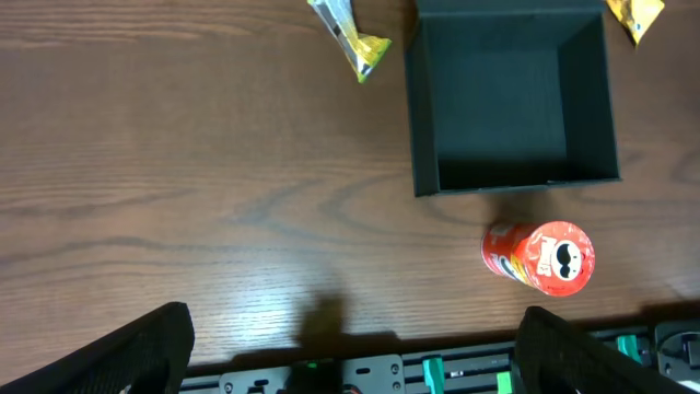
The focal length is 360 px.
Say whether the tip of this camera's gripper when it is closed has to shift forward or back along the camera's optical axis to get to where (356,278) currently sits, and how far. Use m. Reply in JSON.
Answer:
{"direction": "forward", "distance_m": 0.324}

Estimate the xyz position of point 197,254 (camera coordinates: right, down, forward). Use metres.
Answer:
(-0.180, 0.066, 0.410)

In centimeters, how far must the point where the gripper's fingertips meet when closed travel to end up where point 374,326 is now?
34.5

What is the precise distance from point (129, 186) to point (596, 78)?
535 millimetres

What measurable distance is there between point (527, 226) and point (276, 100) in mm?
311

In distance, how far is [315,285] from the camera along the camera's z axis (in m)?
0.42

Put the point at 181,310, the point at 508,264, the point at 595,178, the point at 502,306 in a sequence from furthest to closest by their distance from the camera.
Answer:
the point at 502,306 > the point at 595,178 > the point at 508,264 > the point at 181,310

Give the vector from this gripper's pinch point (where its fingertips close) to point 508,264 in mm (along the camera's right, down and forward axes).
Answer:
(159, 34, 267)

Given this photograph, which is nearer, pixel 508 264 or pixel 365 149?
pixel 508 264

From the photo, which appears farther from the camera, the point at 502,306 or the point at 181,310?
the point at 502,306

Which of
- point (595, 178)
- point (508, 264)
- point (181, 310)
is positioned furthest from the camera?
point (595, 178)

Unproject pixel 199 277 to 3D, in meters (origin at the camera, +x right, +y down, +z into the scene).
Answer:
(-0.177, 0.092, 0.409)

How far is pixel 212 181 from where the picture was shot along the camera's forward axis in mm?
414

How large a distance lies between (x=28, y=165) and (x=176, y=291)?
8.72 inches

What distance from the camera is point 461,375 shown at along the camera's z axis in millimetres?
404

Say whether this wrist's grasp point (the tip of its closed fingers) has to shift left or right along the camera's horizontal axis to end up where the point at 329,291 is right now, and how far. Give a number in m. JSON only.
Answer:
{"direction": "left", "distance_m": 0.026}

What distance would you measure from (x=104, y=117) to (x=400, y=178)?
13.95 inches

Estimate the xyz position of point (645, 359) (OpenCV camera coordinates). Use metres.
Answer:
(0.346, 0.191, 0.415)

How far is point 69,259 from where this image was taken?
1.315ft

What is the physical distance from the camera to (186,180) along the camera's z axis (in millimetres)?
412

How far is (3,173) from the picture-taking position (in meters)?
0.40

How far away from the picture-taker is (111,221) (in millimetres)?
405

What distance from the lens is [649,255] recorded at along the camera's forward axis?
0.44 m

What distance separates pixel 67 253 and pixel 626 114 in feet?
2.29

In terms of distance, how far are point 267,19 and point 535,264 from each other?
40.2 cm

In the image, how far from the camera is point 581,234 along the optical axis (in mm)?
335
